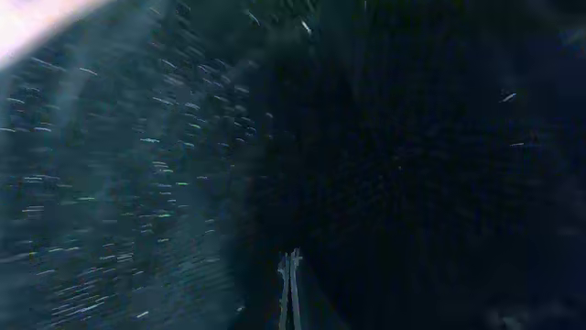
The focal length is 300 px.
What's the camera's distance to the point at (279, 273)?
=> 7.4 cm
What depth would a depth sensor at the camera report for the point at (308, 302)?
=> 6.2 cm
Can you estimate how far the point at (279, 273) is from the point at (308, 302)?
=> 1.4 cm
